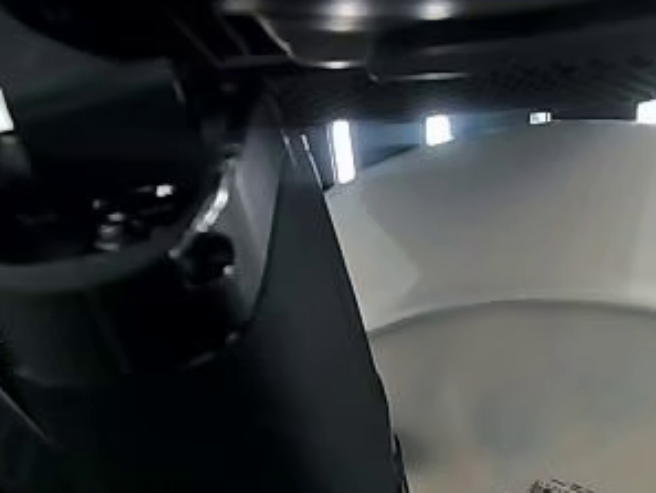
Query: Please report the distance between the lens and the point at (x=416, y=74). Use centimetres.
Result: About 6.2 cm
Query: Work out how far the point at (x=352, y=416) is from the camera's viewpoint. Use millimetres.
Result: About 70 mm
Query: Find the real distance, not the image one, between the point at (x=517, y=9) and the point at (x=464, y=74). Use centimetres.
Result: About 1.2 cm
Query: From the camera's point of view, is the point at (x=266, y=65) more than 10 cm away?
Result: No
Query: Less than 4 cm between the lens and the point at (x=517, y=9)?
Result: No
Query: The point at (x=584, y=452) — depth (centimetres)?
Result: About 10.8 cm
